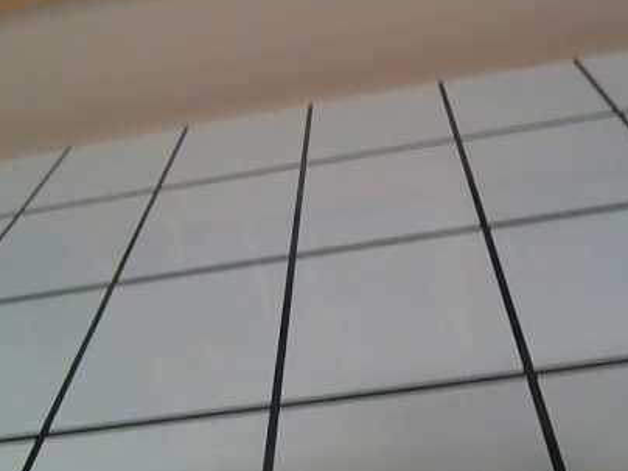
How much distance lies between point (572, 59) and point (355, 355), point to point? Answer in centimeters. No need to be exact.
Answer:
Point (355, 355) lies at a distance from point (572, 59) of about 32 cm.
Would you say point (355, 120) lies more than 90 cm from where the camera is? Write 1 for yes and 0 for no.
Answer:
0
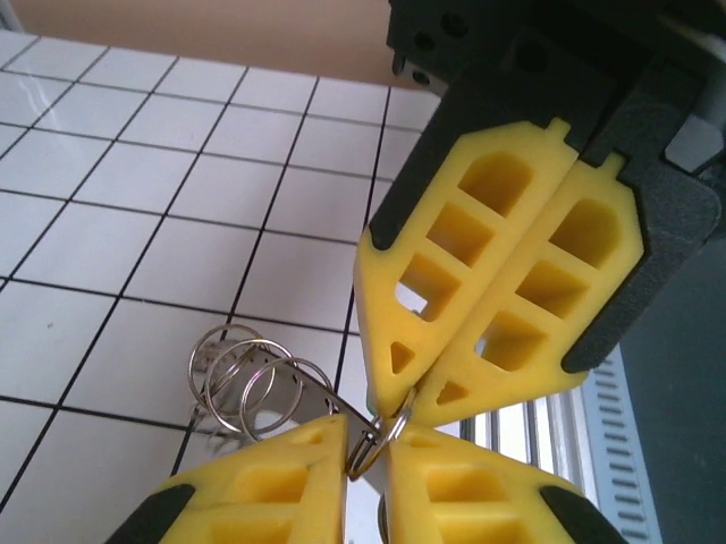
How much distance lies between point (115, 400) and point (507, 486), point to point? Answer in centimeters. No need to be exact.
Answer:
Point (507, 486) lies at a distance from point (115, 400) of about 34 cm.
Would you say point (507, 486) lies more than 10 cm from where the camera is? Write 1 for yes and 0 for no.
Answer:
0
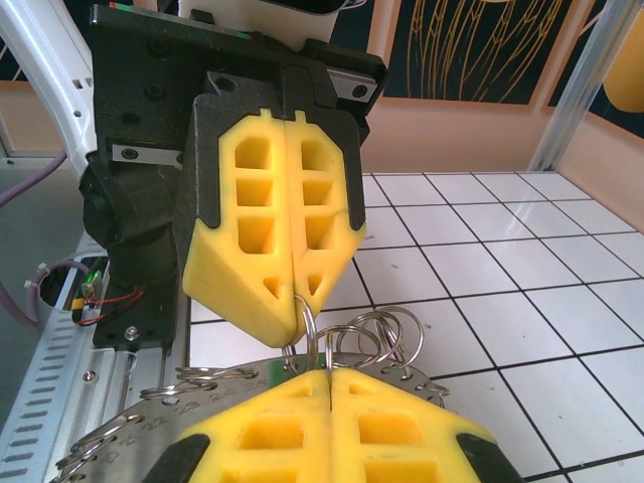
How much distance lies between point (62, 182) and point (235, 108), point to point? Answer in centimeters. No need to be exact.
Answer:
Point (235, 108) lies at a distance from point (62, 182) of about 58 cm.
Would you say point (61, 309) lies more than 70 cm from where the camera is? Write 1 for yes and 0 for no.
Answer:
0
